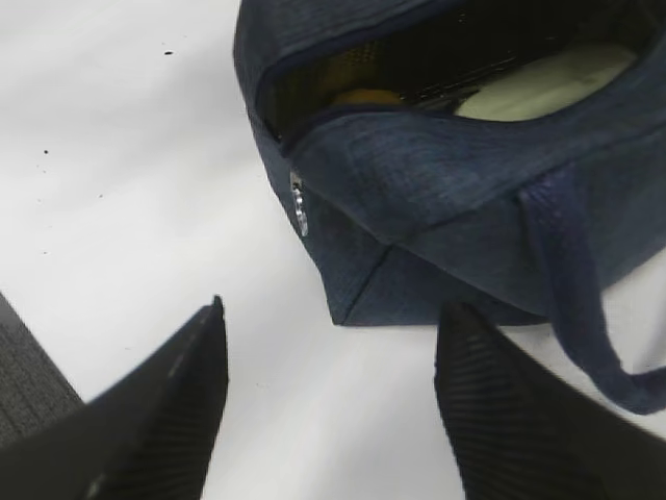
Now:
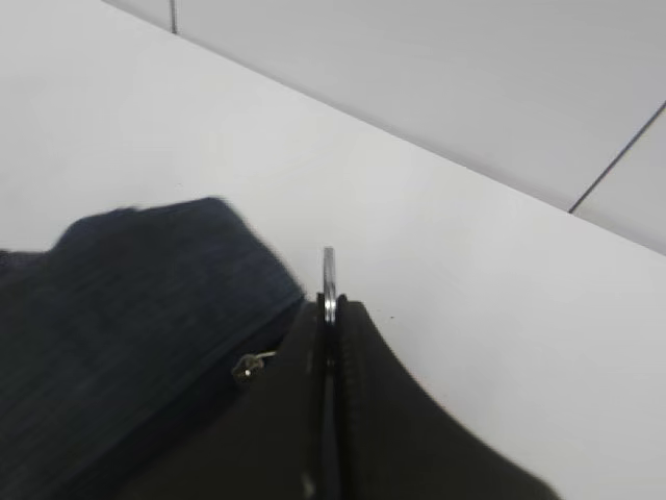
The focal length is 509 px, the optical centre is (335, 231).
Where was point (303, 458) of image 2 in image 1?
on the gripper
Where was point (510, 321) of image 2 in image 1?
out of view
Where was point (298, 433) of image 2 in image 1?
on the gripper
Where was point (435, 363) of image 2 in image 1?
out of view
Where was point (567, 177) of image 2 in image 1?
out of view
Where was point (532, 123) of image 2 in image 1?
out of view
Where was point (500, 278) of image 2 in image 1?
out of view
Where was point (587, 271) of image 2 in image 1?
out of view
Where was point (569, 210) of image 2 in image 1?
out of view
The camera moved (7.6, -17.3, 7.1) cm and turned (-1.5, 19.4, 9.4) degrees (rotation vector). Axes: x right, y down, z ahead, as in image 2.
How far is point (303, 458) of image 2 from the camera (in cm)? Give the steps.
In image 1: it moves with the camera, so can't triangulate
Estimated depth ≈ 6.4 cm
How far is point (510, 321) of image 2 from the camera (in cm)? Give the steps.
In image 1: out of view, so can't triangulate
Estimated depth ≈ 36.3 cm
